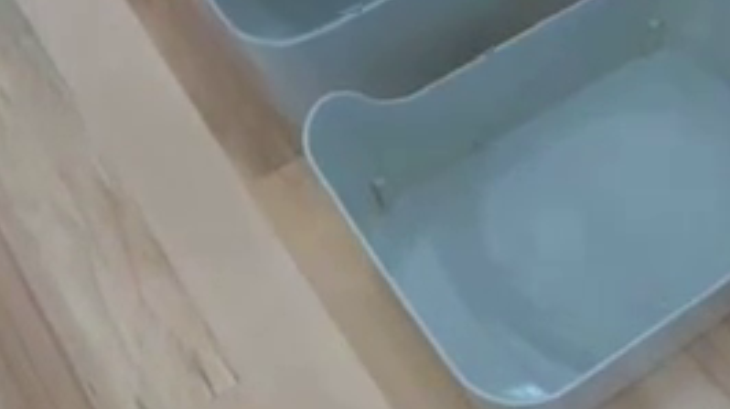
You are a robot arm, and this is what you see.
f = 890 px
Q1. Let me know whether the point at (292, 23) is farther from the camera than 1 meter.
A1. No

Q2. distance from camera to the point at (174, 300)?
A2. Looks like 0.394 meters.

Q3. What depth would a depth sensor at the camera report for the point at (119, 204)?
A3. 0.422 meters.

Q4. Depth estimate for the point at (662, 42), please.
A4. Around 0.409 meters.

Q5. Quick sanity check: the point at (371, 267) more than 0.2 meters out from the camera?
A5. Yes

